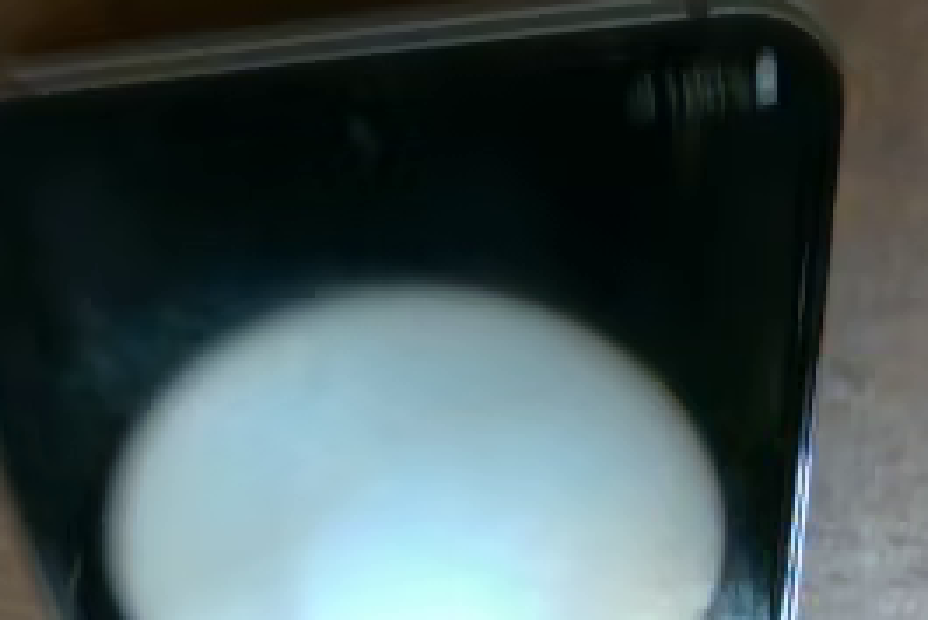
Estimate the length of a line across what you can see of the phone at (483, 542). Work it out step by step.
Real span ~ 7.3 cm
Opposite edges: (33, 542), (800, 542)
Apparent span = 800 - 33 = 767 px
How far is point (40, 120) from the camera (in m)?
0.086
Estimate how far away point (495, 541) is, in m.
0.105
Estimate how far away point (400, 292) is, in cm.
9.3
